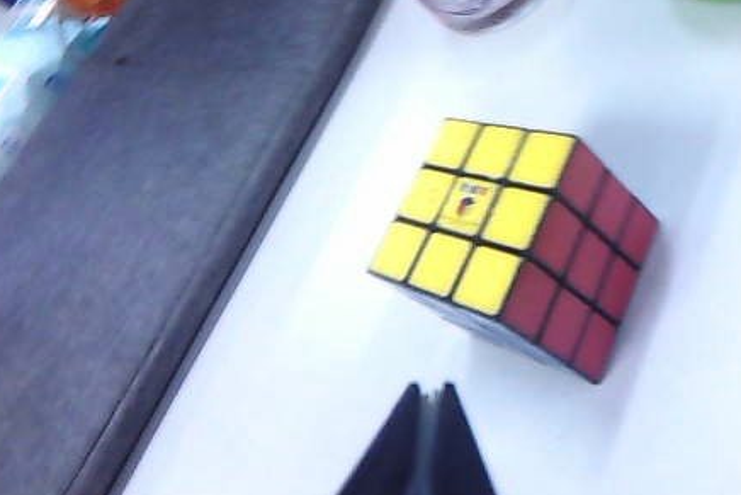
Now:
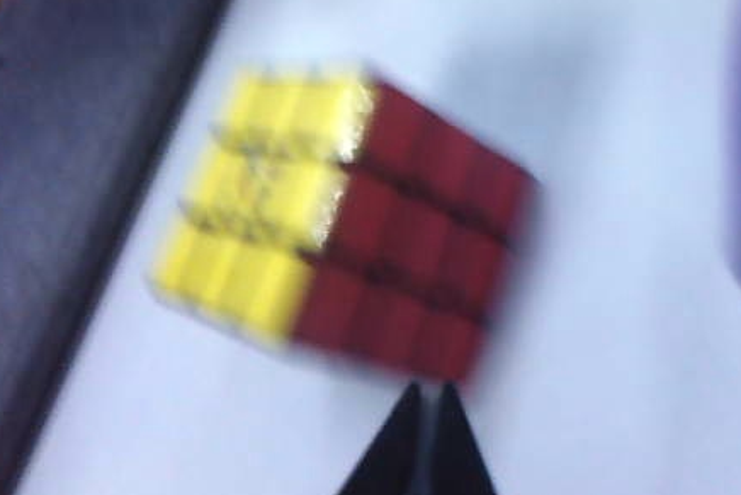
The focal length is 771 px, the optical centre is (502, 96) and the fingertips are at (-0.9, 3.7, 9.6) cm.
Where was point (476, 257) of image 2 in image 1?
[623, 277]
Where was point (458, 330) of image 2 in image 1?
[605, 330]
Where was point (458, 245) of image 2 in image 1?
[612, 266]
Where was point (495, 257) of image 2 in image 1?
[633, 278]
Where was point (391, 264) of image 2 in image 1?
[572, 275]
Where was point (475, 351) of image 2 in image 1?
[612, 346]
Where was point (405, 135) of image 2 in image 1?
[589, 179]
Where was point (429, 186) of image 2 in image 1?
[600, 220]
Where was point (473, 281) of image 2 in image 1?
[618, 294]
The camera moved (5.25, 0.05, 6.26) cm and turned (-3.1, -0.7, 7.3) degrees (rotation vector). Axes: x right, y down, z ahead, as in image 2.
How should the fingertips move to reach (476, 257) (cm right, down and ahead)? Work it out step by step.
Same point in image 1: (623, 277)
Lens distortion: small
Corrected for the turn = (623, 277) rotated by (3.1, 0.7, -7.3) degrees = (651, 217)
Disparity in x = 651 - 476 = 175 px
Pixels from centre = 651 - 502 = 149 px
Depth = (focal length × move right - pixels from centre × move ahead) / disparity = (771 × 5.25 - 149 × 6.26) / 175 = (4047.75 - 932.74) / 175 = 3115.01 / 175 = 17.8 cm
Right of the camera = (x - centre x) × depth / focal length = (476 - 502) × 17.8 / 771 = -0.6 cm
Down from the camera = (y - centre y) × depth / focal length = (257 - 96) × 17.8 / 771 = 3.7 cm
Offset = (right, down, depth) - fingertips = (-0.6, 3.7, 17.8) - (-0.9, 3.7, 9.6) = (0.3, 0.0, 8.2) cm
Between the fingers? no
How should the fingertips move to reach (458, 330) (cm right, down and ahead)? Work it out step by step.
Same point in image 1: (605, 330)
Lens distortion: small
Corrected for the turn = (605, 330) rotated by (3.1, 0.7, -7.3) degrees = (639, 270)
Disparity in x = 639 - 458 = 181 px
Pixels from centre = 639 - 502 = 137 px
Depth = (focal length × move right - pixels from centre × move ahead) / disparity = (771 × 5.25 - 137 × 6.26) / 181 = (4047.75 - 857.62) / 181 = 3190.13 / 181 = 17.6 cm
Right of the camera = (x - centre x) × depth / focal length = (458 - 502) × 17.6 / 771 = -1.0 cm
Down from the camera = (y - centre y) × depth / focal length = (330 - 96) × 17.6 / 771 = 5.3 cm
Offset = (right, down, depth) - fingertips = (-1.0, 5.3, 17.6) - (-0.9, 3.7, 9.6) = (-0.1, 1.6, 8.0) cm
Between the fingers? no
